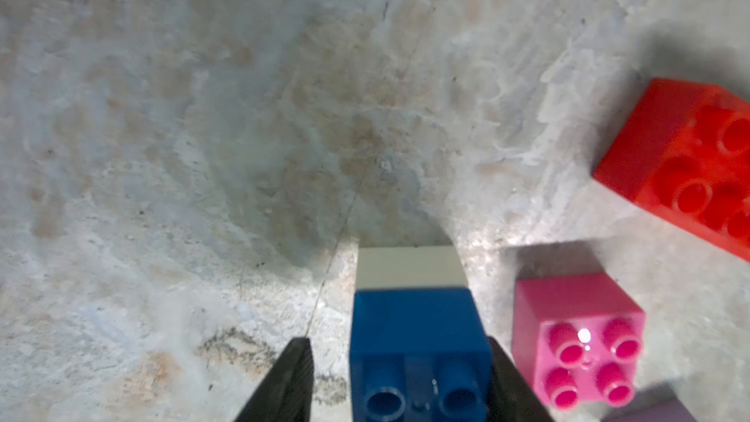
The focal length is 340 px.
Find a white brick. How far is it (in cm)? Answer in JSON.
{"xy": [406, 267], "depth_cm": 10.4}
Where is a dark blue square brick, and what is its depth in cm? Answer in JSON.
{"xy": [415, 339], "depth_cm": 8.1}
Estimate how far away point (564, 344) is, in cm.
9.8
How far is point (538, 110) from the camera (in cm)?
9.8
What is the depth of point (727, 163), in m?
0.090
